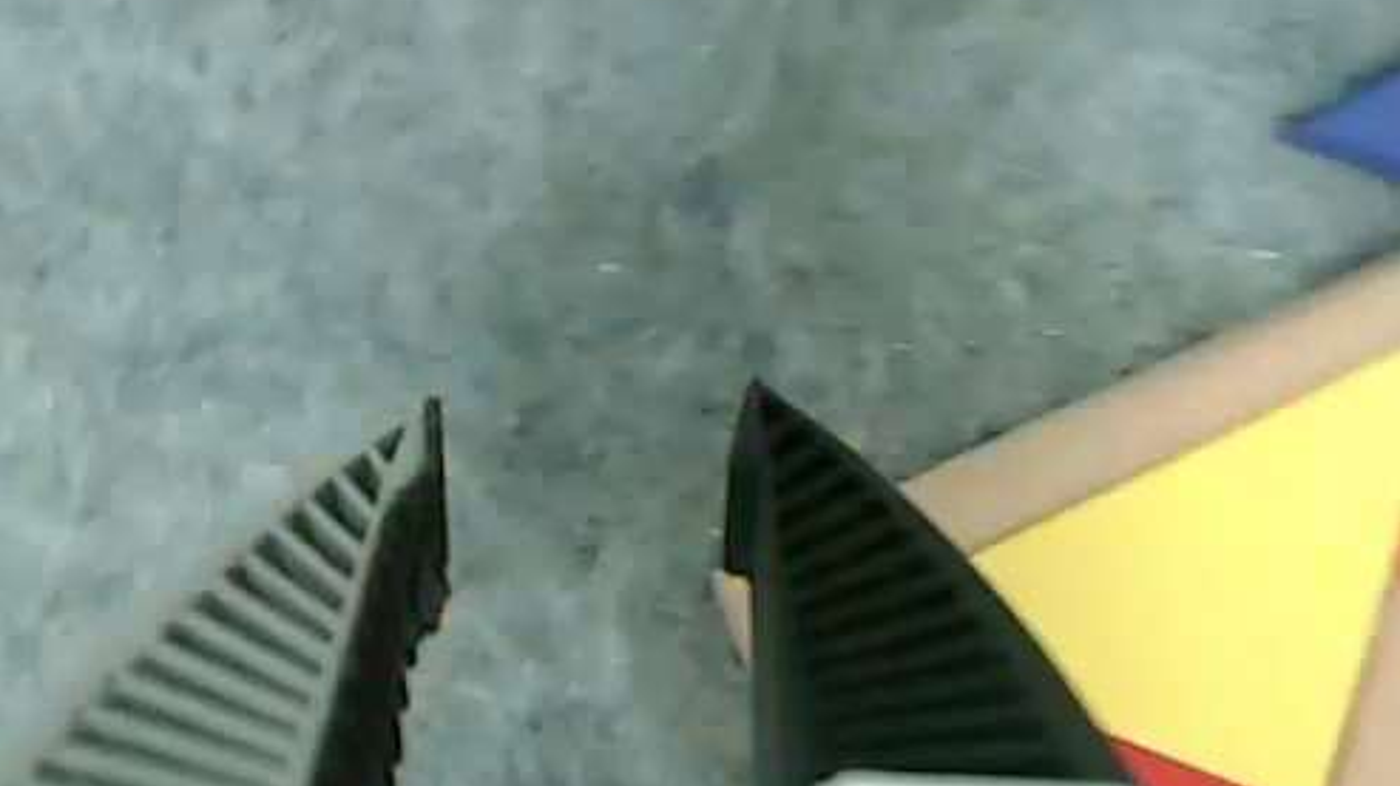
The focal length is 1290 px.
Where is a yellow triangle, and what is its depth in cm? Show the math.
Location: (1202, 597)
Endpoints: (1215, 444), (1346, 715)
Size in pixels = √((1346 - 1215)² + (715 - 444)²) = 301 px
Real size ≈ 3.6 cm
Depth = focal length × real size / size in pixels = 1290 × 3.6 / 301 = 15.4 cm
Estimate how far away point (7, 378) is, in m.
0.15
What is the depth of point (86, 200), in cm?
15.1
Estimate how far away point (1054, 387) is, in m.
0.16
